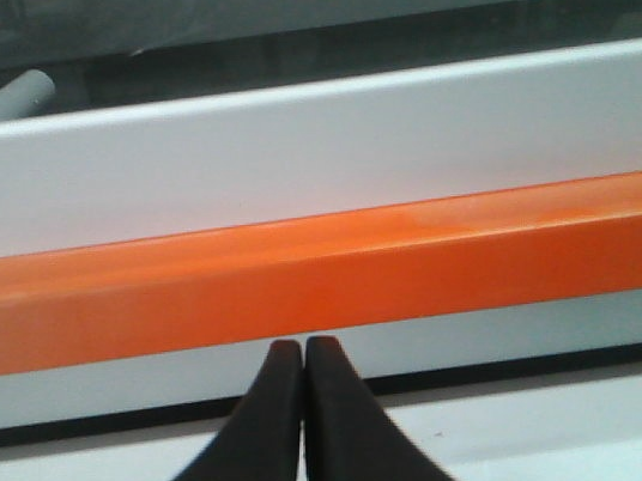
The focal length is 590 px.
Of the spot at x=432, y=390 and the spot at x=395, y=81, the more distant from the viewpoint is the spot at x=432, y=390.
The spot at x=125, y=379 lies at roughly 0.187 m from the camera.
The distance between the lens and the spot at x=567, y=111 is 0.160 m.
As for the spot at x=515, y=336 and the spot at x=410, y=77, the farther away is the spot at x=515, y=336.
